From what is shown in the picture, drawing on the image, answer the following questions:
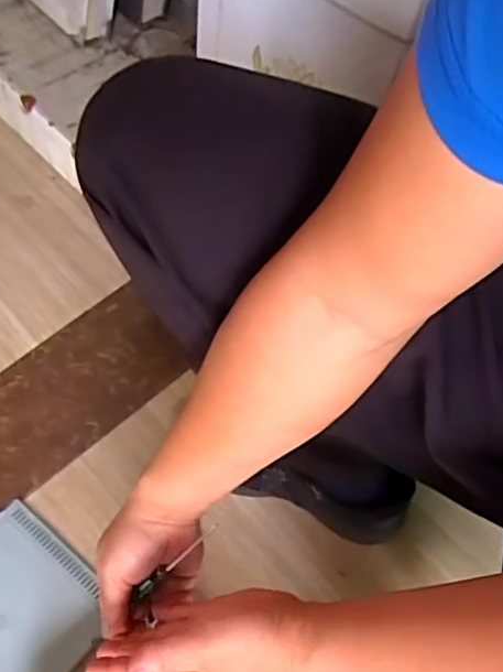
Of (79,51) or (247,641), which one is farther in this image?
(79,51)

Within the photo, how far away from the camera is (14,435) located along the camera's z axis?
71.8 centimetres

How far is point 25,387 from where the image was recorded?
0.748 metres

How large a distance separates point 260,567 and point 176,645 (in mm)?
318

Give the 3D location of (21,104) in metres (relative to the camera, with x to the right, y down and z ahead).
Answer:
(-0.310, -0.300, 0.860)

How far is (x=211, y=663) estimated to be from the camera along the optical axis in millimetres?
375

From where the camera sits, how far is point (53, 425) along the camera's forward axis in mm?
729

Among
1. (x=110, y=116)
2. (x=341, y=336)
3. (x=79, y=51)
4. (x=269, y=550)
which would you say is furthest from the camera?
(x=79, y=51)

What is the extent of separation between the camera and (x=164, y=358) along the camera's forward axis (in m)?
0.816

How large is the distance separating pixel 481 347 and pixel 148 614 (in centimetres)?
33.7

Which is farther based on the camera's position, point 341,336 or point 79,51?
point 79,51

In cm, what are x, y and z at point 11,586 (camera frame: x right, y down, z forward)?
(-26.0, 27.3, 63.6)

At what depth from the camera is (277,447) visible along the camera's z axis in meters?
0.426

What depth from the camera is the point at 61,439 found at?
72.5 centimetres

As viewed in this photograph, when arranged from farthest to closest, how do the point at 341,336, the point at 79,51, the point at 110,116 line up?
1. the point at 79,51
2. the point at 110,116
3. the point at 341,336

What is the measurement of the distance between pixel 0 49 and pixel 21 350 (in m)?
0.428

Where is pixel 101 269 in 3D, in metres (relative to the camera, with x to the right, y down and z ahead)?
(-0.204, -0.082, 0.849)

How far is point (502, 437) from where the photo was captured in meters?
0.431

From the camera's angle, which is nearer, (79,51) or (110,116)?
(110,116)

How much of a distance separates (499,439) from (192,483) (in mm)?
212

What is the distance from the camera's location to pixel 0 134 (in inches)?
37.34

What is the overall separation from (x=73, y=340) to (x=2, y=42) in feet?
1.456

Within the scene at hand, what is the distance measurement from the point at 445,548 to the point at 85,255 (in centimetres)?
58.0
